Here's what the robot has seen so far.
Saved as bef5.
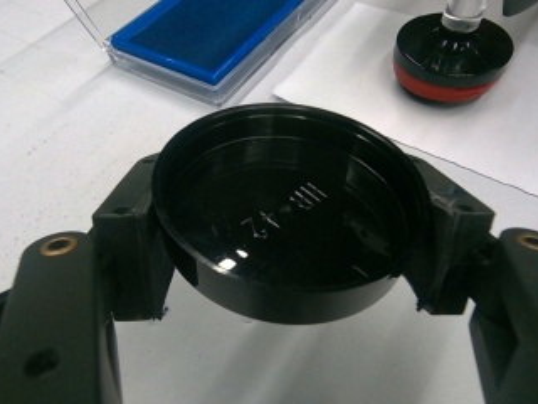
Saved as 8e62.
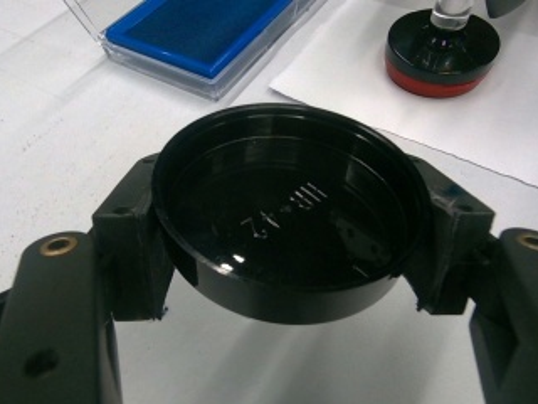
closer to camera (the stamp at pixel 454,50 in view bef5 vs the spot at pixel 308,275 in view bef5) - The spot at pixel 308,275 in view bef5.
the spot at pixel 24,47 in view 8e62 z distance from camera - 24.1 centimeters.
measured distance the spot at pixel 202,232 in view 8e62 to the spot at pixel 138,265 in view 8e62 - 2.1 centimeters.
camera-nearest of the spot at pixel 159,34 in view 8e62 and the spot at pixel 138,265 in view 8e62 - The spot at pixel 138,265 in view 8e62.
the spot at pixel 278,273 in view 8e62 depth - 8.6 centimeters.
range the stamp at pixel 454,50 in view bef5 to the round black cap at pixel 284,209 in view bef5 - 13.2 centimeters.
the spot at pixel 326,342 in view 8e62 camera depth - 12.7 centimeters.
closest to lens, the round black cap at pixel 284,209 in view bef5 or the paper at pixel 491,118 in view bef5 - The round black cap.
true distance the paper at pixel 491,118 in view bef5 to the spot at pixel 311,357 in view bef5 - 14.4 centimeters.
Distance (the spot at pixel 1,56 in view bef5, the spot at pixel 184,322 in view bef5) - 24.0 centimeters.
